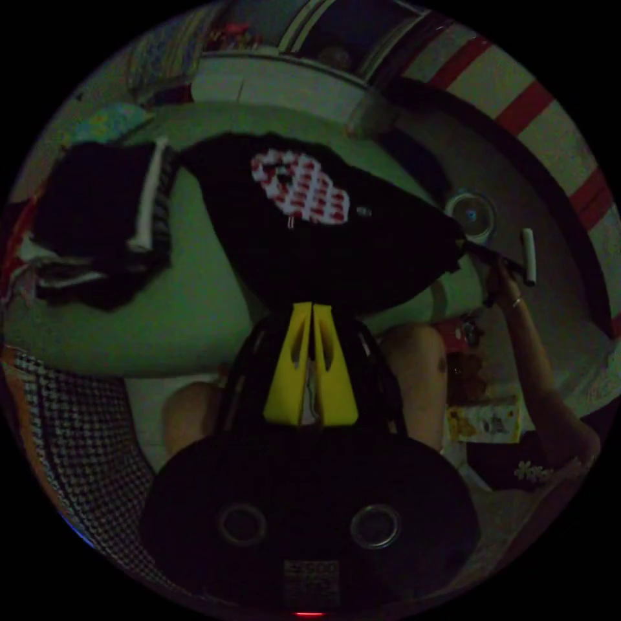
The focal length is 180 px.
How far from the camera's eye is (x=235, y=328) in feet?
1.440

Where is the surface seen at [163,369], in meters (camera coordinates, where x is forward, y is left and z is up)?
(0.413, 0.440, -0.155)

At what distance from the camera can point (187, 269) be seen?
417 mm

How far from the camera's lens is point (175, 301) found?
399 millimetres

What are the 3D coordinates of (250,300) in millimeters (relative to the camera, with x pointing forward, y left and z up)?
(458, 164, 43)

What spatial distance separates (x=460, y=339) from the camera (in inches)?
52.77

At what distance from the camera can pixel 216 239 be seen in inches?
18.22

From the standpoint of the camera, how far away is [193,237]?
43.7 centimetres

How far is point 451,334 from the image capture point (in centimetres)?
142.2

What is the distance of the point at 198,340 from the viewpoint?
0.420 m

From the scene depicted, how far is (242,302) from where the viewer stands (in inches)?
17.76
